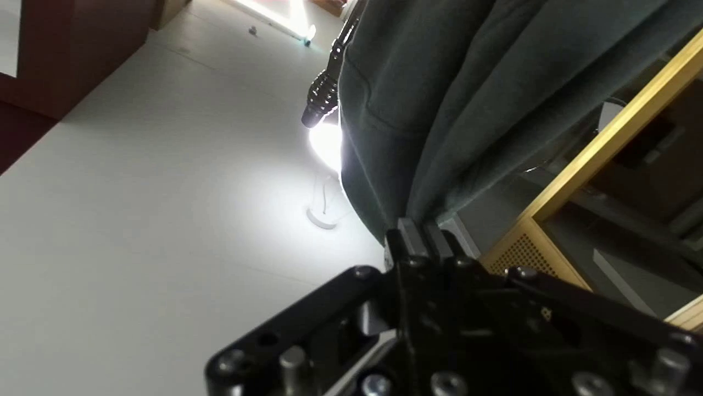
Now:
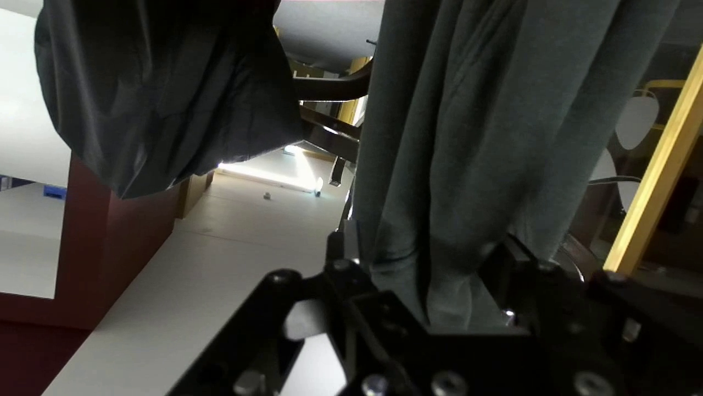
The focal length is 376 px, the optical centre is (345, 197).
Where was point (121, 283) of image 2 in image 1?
[88, 81]
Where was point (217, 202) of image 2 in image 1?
[197, 22]
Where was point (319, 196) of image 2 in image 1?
[308, 46]
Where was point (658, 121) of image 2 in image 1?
[669, 52]
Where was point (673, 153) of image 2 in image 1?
[668, 86]
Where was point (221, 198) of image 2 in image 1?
[201, 19]
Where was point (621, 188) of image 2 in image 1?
[604, 109]
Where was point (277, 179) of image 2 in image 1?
[266, 14]
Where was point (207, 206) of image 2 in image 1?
[186, 24]
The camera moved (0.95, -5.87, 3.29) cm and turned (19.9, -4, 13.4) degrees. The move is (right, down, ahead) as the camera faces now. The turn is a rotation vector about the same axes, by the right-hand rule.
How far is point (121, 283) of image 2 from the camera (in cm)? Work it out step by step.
Match in image 1: (88, 81)
Lens distortion: small
Without the rotation = (88, 81) rotated by (-19.9, 4, -13.4) degrees = (125, 271)
Shift in y = 271 − 283 = -12 px
Pixels from centre = 271 − 197 = 74 px
Depth = (focal length × move down − pixels from centre × move ahead) ÷ shift = (376 × (-5.87) − 74 × 3.29) ÷ (-12) = (-2207.12 − 243.46) ÷ (-12) = -2450.58 ÷ (-12) = 204.2 cm
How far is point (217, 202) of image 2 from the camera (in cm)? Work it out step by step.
Match in image 1: (197, 22)
Lens distortion: small
Without the rotation = (197, 22) rotated by (-19.9, 4, -13.4) degrees = (218, 196)
Shift in y = 196 − 202 = -6 px, too small to triangulate
Depth ≈ 423.7 cm
